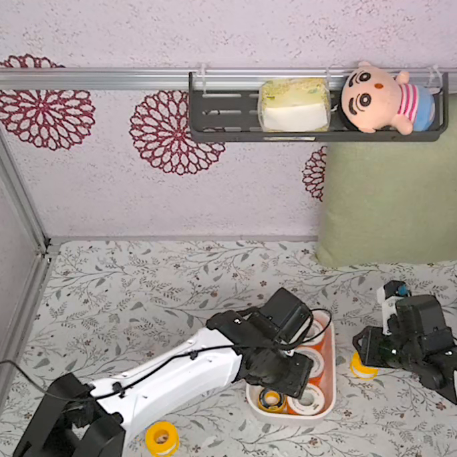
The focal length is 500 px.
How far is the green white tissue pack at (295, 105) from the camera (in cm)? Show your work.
Physical size ~ 13.2 cm
Endpoints: (259, 105), (331, 105)
Apparent size = 331 - 259 = 72 px
Depth = focal length * physical size / apparent size = 500 * 13.2 / 72 = 91.7 cm
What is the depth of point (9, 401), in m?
0.969
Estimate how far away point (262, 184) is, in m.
1.177
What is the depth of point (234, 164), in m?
1.131
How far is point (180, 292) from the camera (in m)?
1.136
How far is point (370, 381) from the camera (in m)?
0.987
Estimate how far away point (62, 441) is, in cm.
49.8
